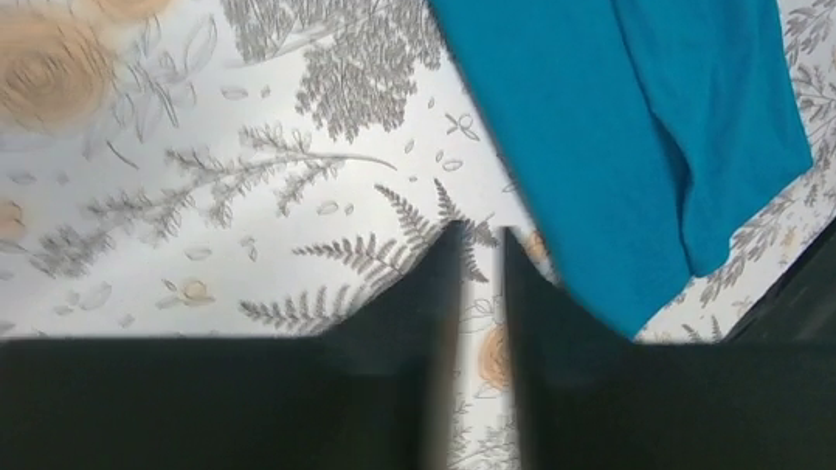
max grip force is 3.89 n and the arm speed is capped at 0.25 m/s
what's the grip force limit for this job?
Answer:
the grip force limit is 3.89 n.
Looking at the image, how far left or right of the fingertips is the point at (621, 17), in centimetres?
Answer:
right 6.9
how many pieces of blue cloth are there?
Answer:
just one
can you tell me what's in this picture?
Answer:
a piece of blue fabric lies on a white sheet printed with grey leaves and orange flowers, with dark gripper fingers at the bottom.
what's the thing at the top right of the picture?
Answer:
a folded blue cloth
